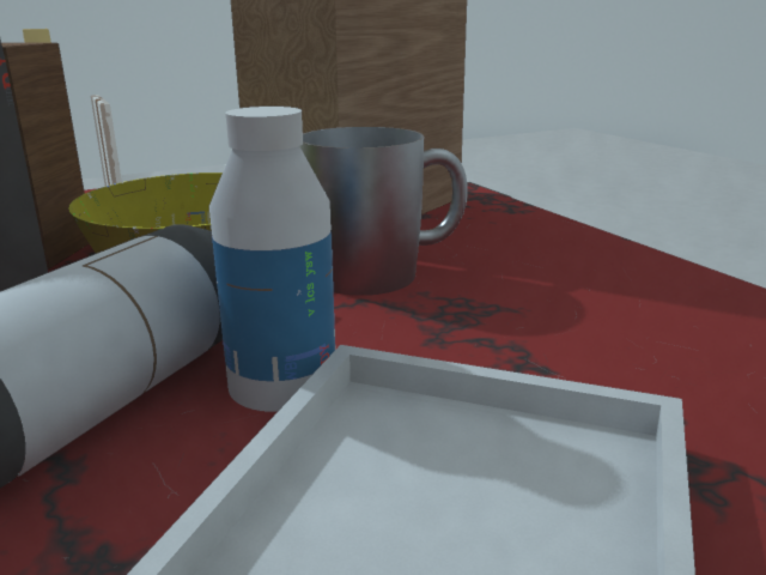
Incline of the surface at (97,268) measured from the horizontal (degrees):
10
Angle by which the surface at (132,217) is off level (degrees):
69
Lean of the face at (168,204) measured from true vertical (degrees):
21
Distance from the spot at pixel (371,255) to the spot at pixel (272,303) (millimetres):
136
